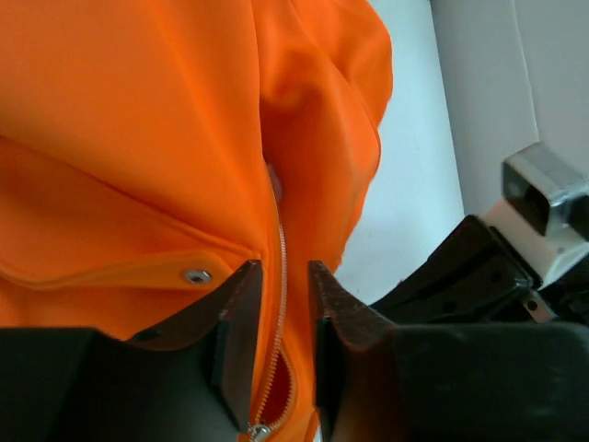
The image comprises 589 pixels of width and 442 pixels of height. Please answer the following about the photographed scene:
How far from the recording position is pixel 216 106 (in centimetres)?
24.4

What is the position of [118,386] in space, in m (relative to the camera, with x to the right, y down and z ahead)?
(-0.020, 0.018, 0.040)

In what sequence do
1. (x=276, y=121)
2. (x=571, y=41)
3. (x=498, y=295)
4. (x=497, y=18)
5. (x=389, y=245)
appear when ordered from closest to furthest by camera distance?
(x=498, y=295)
(x=276, y=121)
(x=389, y=245)
(x=571, y=41)
(x=497, y=18)

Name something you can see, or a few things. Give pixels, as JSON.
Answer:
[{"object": "zip", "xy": [282, 243]}]

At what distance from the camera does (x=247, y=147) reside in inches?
9.77

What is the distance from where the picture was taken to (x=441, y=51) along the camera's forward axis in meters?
0.755

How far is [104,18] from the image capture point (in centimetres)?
19.8

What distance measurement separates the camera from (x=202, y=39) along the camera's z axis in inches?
9.50

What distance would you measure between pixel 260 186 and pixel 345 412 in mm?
195

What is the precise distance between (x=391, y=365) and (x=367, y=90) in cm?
43.0

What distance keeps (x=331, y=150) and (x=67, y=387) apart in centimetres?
27.1

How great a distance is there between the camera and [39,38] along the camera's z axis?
17.9 cm

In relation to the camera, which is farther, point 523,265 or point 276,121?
point 276,121

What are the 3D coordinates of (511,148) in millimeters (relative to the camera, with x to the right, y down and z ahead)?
(444, -160, 739)

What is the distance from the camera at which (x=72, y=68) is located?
0.613 feet

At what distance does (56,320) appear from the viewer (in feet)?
0.675

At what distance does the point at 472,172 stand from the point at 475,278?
648 mm

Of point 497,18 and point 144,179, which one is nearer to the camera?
point 144,179
